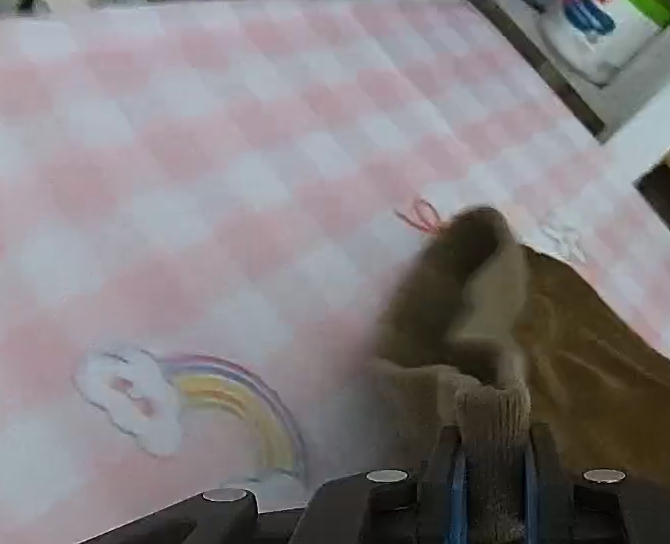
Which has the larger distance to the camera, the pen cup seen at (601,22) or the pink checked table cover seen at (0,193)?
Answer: the pen cup
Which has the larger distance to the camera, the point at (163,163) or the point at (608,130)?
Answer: the point at (608,130)
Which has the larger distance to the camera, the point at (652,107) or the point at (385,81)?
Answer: the point at (652,107)
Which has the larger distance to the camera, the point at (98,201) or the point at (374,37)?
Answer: the point at (374,37)
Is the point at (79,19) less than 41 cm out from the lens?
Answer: yes
